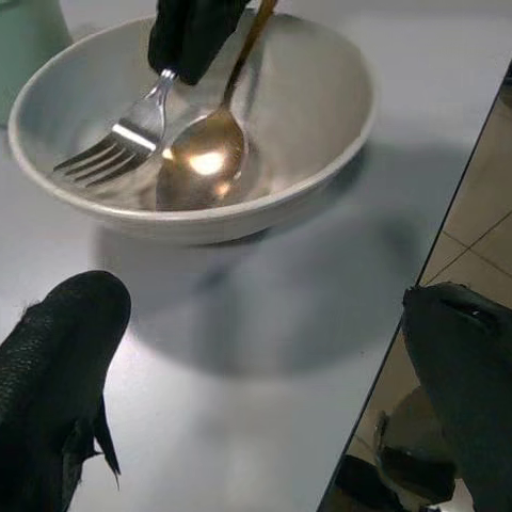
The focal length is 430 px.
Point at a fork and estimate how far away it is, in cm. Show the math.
Location: (134, 138)
Edges: (115, 122), (147, 158)
Span in pixels = sqrt((147 - 115)^2 + (158 - 122)^2) = 48 px
True span ≈ 2.4 cm
Depth = focal length * true span / span in pixels = 430 * 2.4 / 48 = 21.5 cm
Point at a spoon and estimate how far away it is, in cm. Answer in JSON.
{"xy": [198, 173], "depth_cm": 23.2}
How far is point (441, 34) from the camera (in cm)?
34.1
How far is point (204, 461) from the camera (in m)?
0.169
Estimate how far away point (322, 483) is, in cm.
16.5
